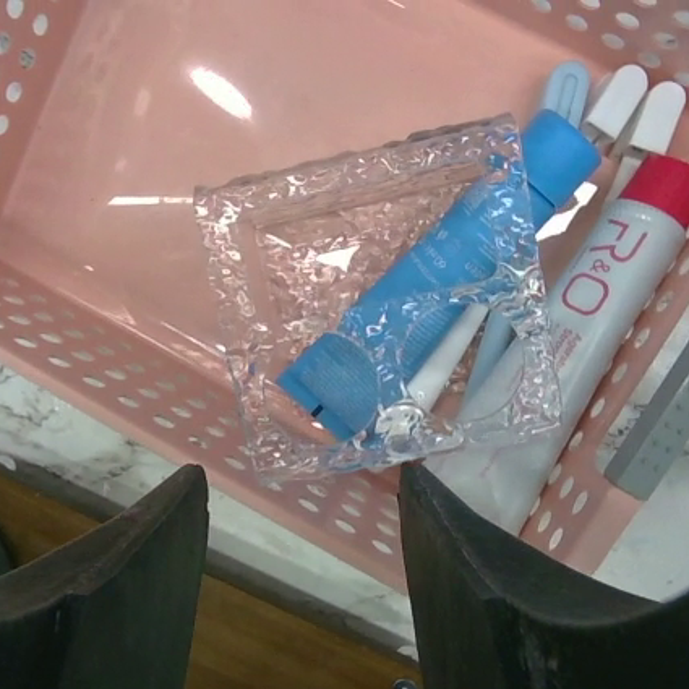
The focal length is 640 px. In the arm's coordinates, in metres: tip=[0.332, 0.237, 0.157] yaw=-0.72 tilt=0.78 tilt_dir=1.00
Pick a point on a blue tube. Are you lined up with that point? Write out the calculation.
Blue tube: pixel (331, 380)
Where the gripper would land, going straight down: (337, 436)
Gap right in the image ≈ -0.002 m
Gap up in the image ≈ 0.019 m
Image right, in the arm's axes = (cos(yaw), sin(yaw)) = (cos(-0.72), sin(-0.72)) = (0.752, -0.659)
Image up, in the arm's axes = (-sin(yaw), cos(yaw)) = (0.659, 0.752)
Move = gap right × image right + gap up × image up = -0.002 × (0.752, -0.659) + 0.019 × (0.659, 0.752) = (0.011, 0.016) m
Goal = tip + move = (0.332, 0.237) + (0.011, 0.016) = (0.343, 0.253) m
Length of the move = √(0.011² + 0.016²) = 0.019 m
Lined up (within 0.02 m)? 0.019 < 0.02, so yes
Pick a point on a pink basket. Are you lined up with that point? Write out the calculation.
Pink basket: pixel (18, 209)
Where the gripper would land, going straight down: (337, 436)
Gap right in the image ≈ -0.160 m
Gap up in the image ≈ 0.094 m
Image right, in the arm's axes = (cos(yaw), sin(yaw)) = (cos(-0.72), sin(-0.72)) = (0.752, -0.659)
Image up, in the arm's axes = (-sin(yaw), cos(yaw)) = (0.659, 0.752)
Move = gap right × image right + gap up × image up = -0.160 × (0.752, -0.659) + 0.094 × (0.659, 0.752) = (-0.058, 0.176) m
Goal = tip + move = (0.332, 0.237) + (-0.058, 0.176) = (0.274, 0.413) m
Length of the move = √((-0.058)² + 0.176²) = 0.185 m
Lined up (within 0.02 m)? 0.185 ≥ 0.02, so no
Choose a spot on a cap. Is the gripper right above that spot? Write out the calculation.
Cap: pixel (667, 185)
Where the gripper would land, going straight down: (337, 436)
Gap right in the image ≈ 0.113 m
Gap up in the image ≈ 0.083 m
Image right, in the arm's axes = (cos(yaw), sin(yaw)) = (cos(-0.72), sin(-0.72)) = (0.752, -0.659)
Image up, in the arm's axes = (-sin(yaw), cos(yaw)) = (0.659, 0.752)
Move = gap right × image right + gap up × image up = 0.113 × (0.752, -0.659) + 0.083 × (0.659, 0.752) = (0.140, -0.012) m
Goal = tip + move = (0.332, 0.237) + (0.140, -0.012) = (0.472, 0.225) m
Length of the move = √(0.140² + (-0.012)²) = 0.141 m
Lined up (within 0.02 m)? 0.141 ≥ 0.02, so no
